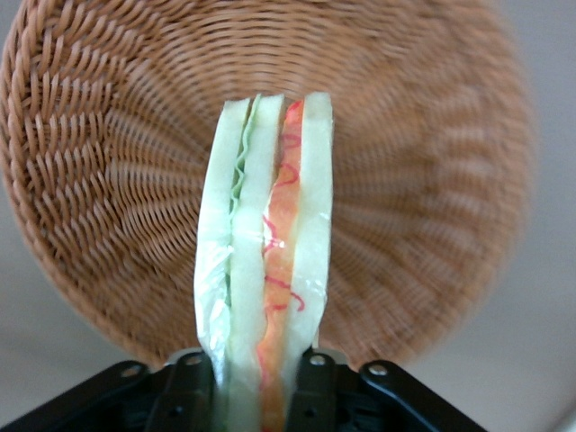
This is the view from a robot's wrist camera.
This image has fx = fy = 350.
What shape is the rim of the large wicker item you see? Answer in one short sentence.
Its rim is round.
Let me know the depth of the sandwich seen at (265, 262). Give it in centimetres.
12
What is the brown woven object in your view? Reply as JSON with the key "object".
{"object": "basket"}
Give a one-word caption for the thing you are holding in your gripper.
Sandwich
